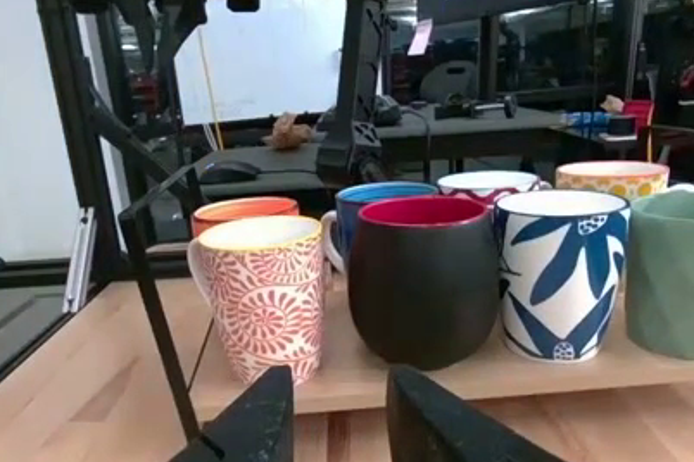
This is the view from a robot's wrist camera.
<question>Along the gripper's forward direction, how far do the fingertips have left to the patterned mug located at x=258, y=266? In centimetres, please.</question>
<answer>22.8</answer>
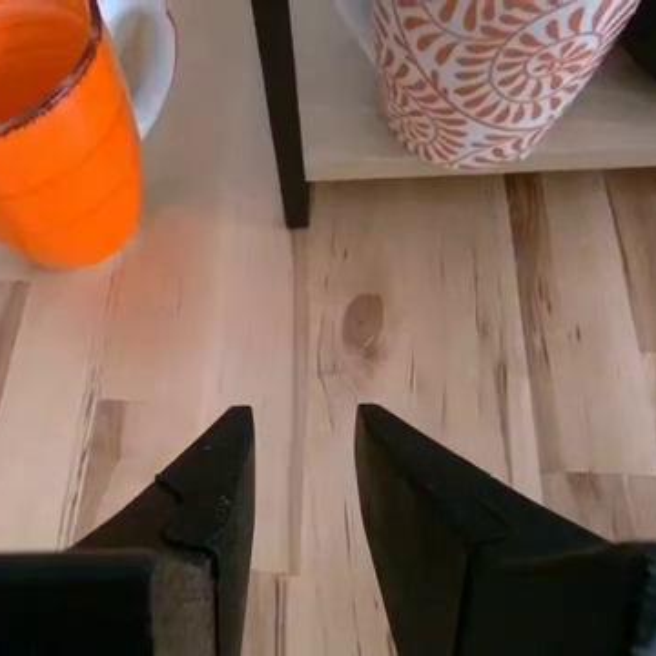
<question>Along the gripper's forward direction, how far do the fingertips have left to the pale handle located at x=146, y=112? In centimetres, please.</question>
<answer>17.0</answer>
